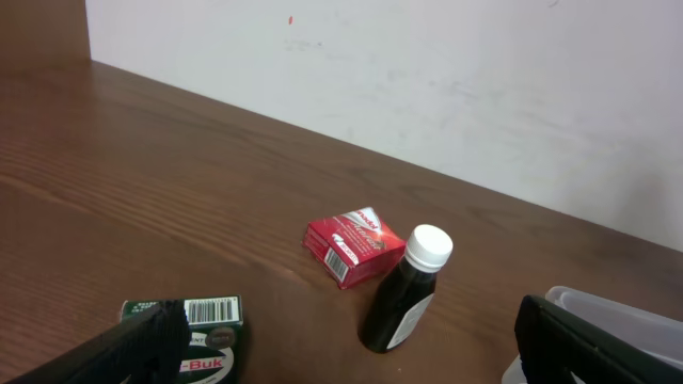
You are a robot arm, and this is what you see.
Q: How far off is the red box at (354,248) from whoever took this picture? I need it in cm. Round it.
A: Roughly 33 cm.
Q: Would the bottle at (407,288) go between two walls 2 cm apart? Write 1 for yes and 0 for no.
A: 0
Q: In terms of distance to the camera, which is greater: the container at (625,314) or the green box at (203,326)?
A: The container.
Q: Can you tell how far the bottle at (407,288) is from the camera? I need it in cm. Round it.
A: Roughly 25 cm.
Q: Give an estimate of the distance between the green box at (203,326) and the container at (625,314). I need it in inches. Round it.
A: Roughly 12 in.
